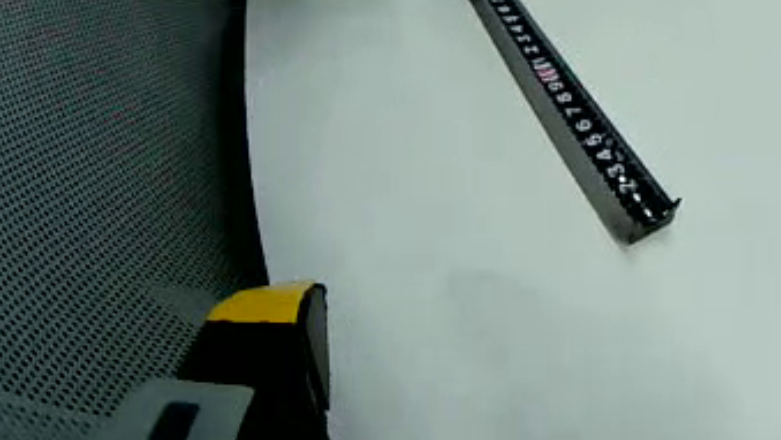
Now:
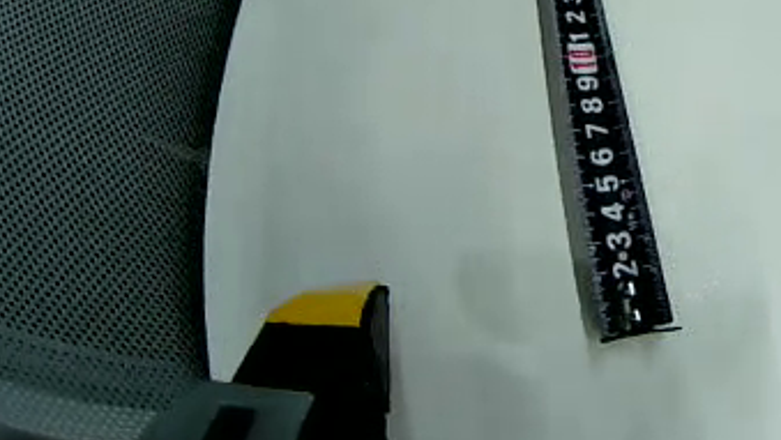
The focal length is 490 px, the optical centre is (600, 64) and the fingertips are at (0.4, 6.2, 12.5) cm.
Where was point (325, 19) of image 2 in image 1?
[327, 103]
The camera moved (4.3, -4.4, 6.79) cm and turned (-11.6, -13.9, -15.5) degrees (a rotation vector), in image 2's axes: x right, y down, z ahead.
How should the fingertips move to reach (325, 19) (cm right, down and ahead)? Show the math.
In image 1: (327, 103)
Lens distortion: large, but it mostly cancels out here
Without the rotation = (327, 103) rotated by (11.6, 13.9, 15.5) degrees = (475, -48)
Disparity in x = 475 − 325 = 150 px
Pixels from centre = 475 − 600 = -125 px
Depth = (focal length × move right − pixels from centre × move ahead) / disparity = (490 × 4.3 − (-125) × 6.79) / 150 = (2107 − (-848.75)) / 150 = 2955.75 / 150 = 19.7 cm
Right of the camera ≈ -12.5 cm
Down from the camera ≈ -2.0 cm
Offset = (right, down, depth) − fingertips = (-12.5, -2.0, 19.7) − (0.4, 6.2, 12.5) = (-12.9, -8.2, 7.2) cm
If I closed now, would that point be between the fingertips? no
